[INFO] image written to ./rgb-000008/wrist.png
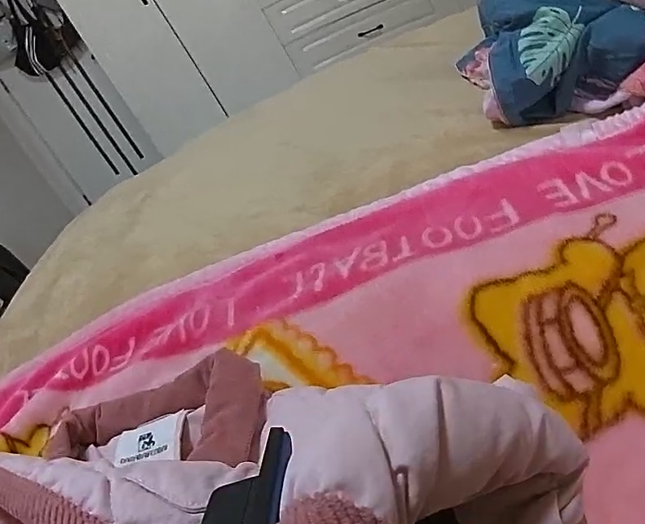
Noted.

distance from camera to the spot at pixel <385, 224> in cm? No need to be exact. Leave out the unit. 50
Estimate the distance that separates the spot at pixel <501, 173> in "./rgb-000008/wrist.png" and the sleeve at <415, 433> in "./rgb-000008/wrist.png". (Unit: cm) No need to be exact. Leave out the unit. 44
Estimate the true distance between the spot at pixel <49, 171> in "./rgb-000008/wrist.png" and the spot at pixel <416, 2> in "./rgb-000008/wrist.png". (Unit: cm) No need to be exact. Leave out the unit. 250
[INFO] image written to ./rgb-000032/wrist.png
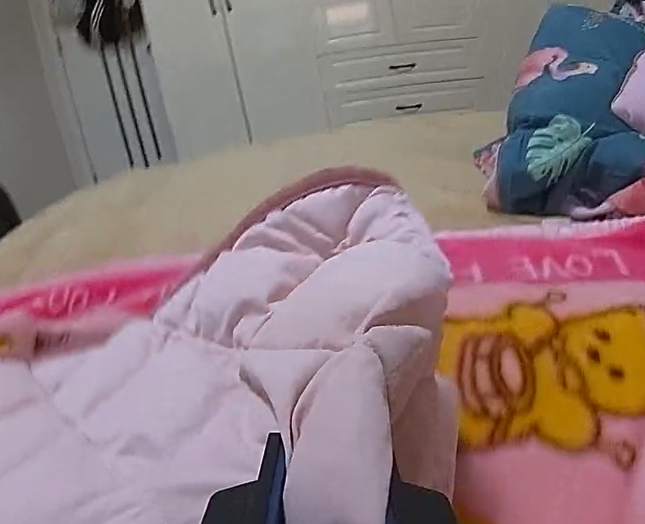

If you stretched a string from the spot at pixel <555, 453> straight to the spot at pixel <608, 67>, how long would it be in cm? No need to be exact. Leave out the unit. 65
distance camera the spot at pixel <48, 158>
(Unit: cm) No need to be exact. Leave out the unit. 288
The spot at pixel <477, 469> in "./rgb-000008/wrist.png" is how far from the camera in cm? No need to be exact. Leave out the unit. 9
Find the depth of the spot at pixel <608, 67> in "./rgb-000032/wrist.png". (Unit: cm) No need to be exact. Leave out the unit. 64
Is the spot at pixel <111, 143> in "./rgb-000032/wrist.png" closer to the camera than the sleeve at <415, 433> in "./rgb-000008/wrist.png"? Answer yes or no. No.
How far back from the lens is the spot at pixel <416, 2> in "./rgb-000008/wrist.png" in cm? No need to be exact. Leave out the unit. 213
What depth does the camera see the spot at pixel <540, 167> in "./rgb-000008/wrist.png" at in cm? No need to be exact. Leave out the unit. 45
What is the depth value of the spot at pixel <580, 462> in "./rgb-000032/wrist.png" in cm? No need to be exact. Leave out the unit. 25
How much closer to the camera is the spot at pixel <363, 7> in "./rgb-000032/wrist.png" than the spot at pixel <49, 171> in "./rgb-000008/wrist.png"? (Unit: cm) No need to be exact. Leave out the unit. 82
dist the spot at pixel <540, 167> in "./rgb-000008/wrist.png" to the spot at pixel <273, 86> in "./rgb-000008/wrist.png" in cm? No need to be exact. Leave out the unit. 205
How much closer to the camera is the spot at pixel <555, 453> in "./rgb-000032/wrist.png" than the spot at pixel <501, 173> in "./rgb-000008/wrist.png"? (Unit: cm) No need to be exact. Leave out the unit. 21
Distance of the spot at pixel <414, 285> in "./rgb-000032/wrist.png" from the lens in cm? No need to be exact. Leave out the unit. 15
